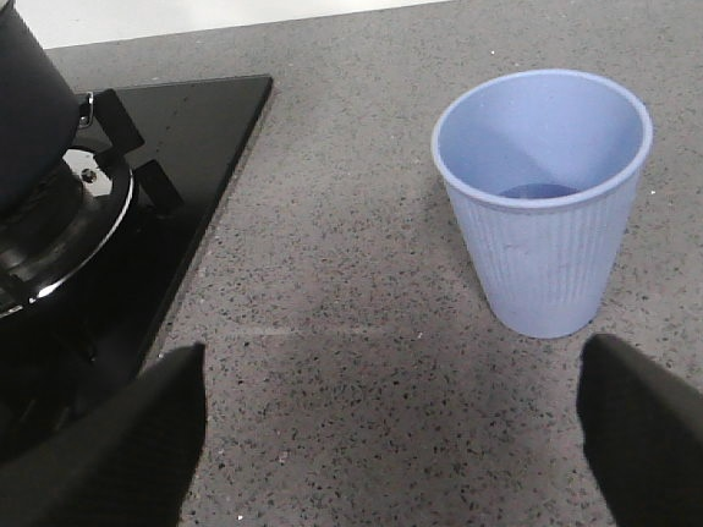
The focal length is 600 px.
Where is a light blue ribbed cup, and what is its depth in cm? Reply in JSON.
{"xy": [542, 151], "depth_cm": 27.7}
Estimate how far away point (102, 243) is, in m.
0.39
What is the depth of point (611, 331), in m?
0.28
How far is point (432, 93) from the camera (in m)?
0.45
